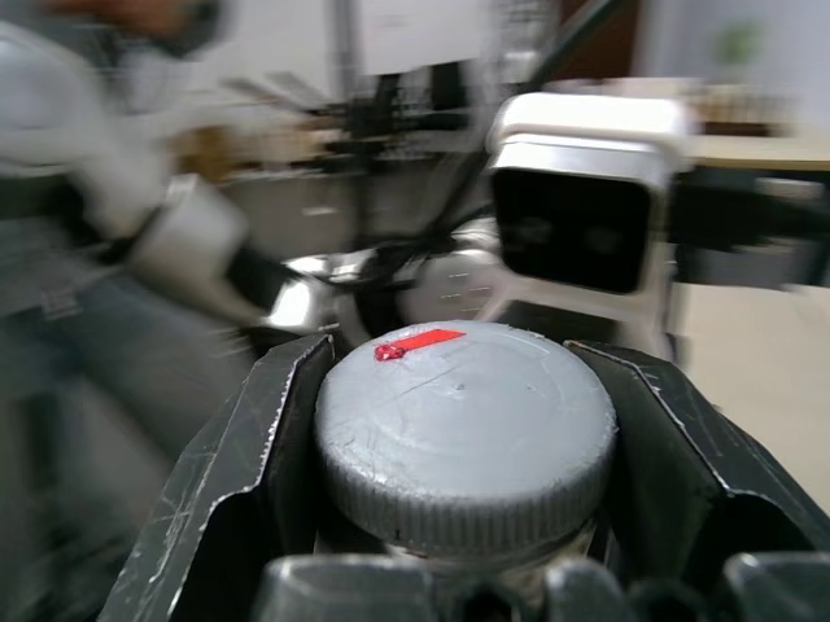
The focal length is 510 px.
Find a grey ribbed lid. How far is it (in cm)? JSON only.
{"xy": [468, 446], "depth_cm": 6.9}
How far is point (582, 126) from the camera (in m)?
0.122
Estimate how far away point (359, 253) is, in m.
0.305
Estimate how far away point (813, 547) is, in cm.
5.7
